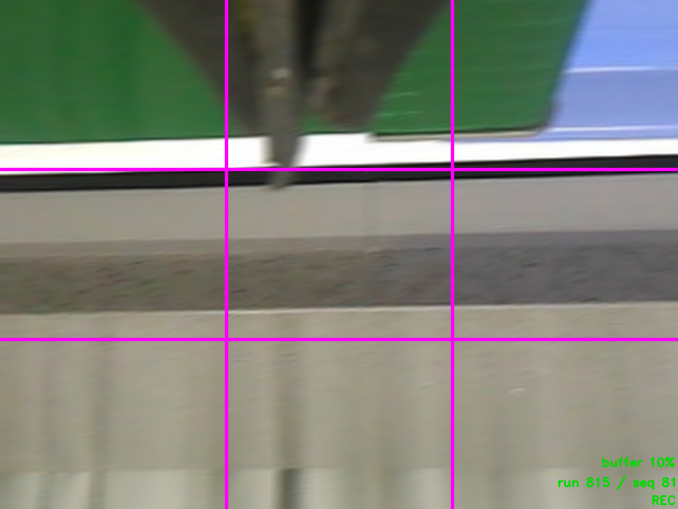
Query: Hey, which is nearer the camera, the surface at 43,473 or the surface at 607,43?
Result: the surface at 607,43
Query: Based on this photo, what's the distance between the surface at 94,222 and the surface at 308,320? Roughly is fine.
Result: 15 centimetres
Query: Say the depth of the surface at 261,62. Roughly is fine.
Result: 10 centimetres
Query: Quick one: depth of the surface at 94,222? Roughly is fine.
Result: 62 centimetres
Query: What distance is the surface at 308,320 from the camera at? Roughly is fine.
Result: 62 centimetres
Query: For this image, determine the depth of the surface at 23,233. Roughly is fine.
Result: 62 centimetres
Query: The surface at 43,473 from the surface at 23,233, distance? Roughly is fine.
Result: 64 centimetres
